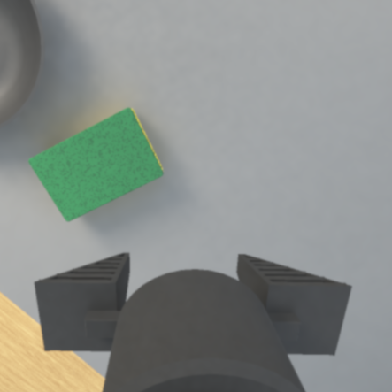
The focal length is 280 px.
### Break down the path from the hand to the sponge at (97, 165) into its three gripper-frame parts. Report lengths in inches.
left: 2.9 inches, up: 1.4 inches, forward: 4.3 inches

